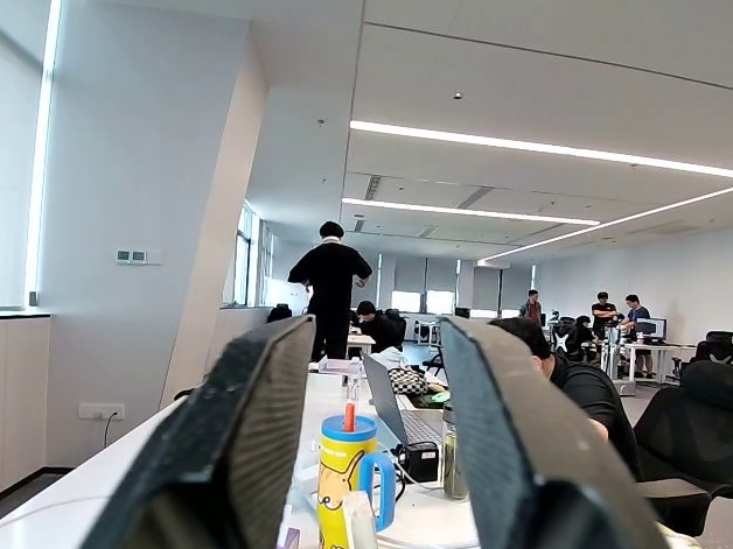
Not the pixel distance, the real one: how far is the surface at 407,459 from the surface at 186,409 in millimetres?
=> 804
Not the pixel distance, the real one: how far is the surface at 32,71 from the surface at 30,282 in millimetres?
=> 1180
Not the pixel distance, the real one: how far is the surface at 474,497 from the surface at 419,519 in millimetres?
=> 682
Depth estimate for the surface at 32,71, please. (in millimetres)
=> 2048
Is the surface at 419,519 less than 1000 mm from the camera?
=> yes
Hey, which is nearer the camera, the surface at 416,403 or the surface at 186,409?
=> surface at 186,409
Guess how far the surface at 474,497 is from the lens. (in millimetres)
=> 70
